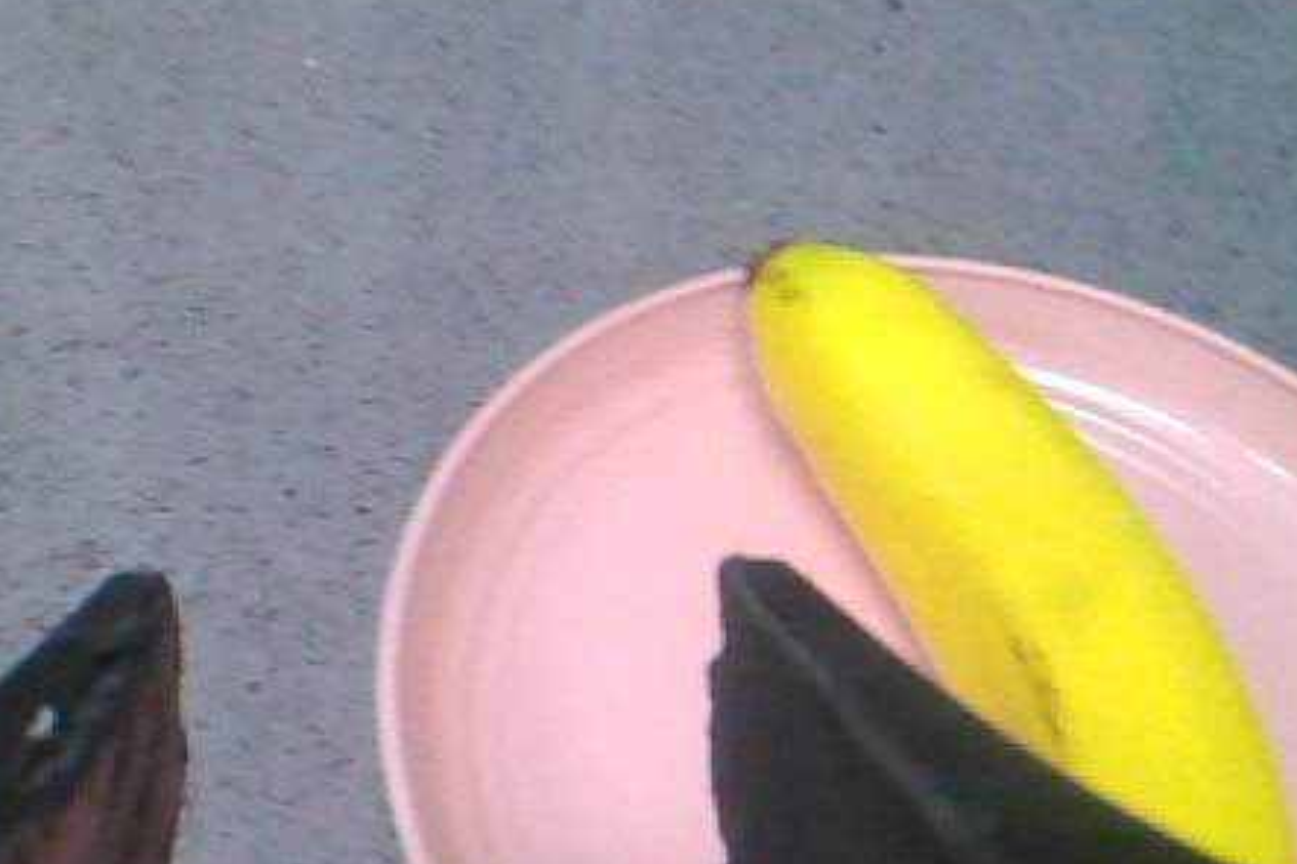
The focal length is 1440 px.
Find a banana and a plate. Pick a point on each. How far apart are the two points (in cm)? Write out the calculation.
Banana: pixel (1043, 596), depth: about 23.6 cm
Plate: pixel (548, 639), depth: about 27.7 cm
Offset in the image plane: about 7.9 cm
Depth offset = 27.7 - 23.6 = 4.1 cm
Distance = sqrt(offset in the image plane^2 + depth offset^2) = sqrt(7.9^2 + 4.1^2) = 8.9 cm
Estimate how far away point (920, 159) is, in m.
0.390
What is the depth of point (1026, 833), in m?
0.074
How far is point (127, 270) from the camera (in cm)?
36.3
